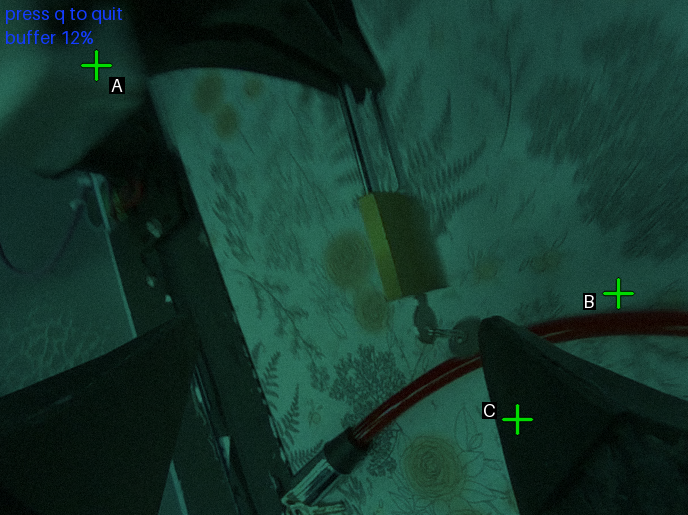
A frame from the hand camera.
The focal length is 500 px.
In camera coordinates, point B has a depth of 10.2in.
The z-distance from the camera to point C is 4.6in.
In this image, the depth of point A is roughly 3.8in.
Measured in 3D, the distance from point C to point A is 4.7in.
